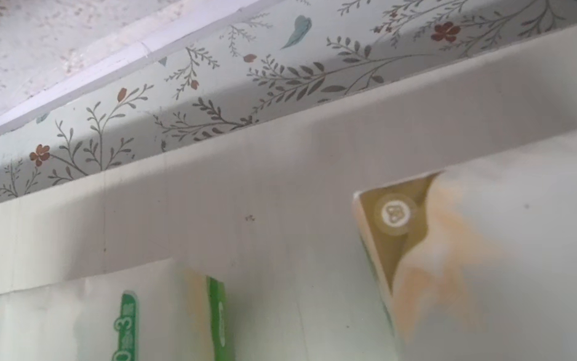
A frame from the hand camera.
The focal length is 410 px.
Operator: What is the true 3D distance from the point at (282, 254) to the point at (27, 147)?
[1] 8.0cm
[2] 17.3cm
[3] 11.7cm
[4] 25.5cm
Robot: [4]
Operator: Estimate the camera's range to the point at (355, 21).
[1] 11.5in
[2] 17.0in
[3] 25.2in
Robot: [1]
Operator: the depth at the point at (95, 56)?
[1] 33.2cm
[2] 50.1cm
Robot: [1]
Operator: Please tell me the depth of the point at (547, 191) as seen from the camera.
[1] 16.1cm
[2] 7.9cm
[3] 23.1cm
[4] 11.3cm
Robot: [4]
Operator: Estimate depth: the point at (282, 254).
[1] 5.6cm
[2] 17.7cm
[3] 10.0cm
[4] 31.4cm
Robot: [2]
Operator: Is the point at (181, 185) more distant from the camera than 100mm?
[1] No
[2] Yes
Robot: [2]
